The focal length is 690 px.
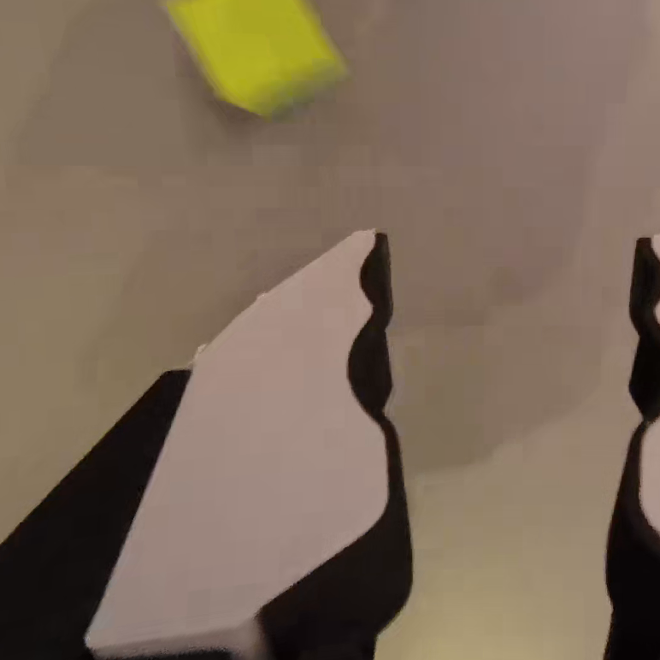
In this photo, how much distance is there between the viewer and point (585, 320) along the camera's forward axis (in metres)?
0.189

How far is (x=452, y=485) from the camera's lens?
0.207 metres

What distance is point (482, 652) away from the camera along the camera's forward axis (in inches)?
8.52

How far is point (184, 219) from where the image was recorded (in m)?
0.204

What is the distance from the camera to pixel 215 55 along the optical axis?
168 millimetres

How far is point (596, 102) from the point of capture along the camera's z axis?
0.176 metres
